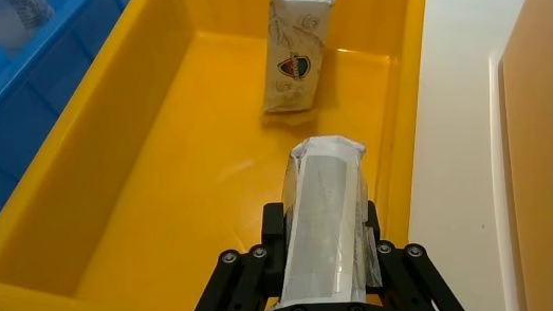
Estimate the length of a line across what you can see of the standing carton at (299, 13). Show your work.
True span ~ 3.2 cm
Opposite edges: (269, 12), (330, 14)
Span in the image = sqrt((330 - 269)**2 + (14 - 12)**2) = 61 px
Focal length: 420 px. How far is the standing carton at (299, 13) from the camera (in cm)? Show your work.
Distance from the camera = focal length * true span / span in the image = 420 * 3.2 / 61 = 22.0 cm
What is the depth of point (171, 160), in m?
0.272
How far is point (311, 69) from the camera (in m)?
0.248
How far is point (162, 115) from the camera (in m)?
0.290
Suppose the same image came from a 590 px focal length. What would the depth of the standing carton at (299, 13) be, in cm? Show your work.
Distance from the camera = focal length * true span / span in the image = 590 * 3.2 / 61 = 31.0 cm
